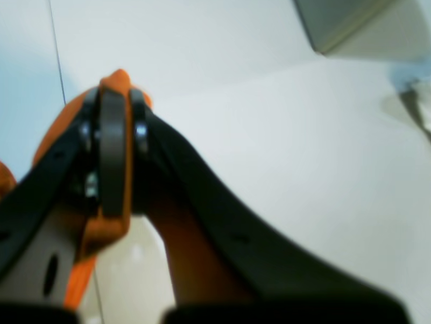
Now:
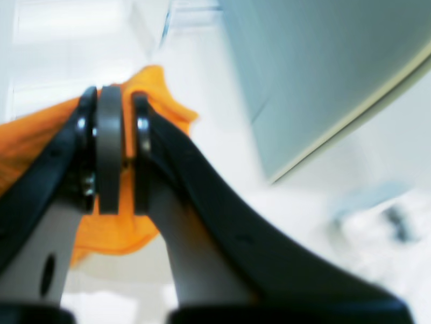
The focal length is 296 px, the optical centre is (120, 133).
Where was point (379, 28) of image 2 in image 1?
out of view
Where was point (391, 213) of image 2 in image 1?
out of view
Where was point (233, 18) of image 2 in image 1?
out of view
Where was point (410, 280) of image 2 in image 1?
out of view
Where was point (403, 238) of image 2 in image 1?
out of view
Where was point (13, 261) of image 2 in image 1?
on the gripper
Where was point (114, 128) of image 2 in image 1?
moved
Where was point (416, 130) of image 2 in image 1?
out of view
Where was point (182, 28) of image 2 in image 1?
out of view
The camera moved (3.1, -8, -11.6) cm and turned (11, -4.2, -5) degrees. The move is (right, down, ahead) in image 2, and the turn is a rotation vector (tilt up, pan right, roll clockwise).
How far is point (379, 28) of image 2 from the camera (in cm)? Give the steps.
Same point in image 1: out of view, so can't triangulate
Estimated depth ~ 25.7 cm
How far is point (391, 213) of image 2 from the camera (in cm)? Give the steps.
Same point in image 1: out of view, so can't triangulate
Estimated depth ~ 39.5 cm
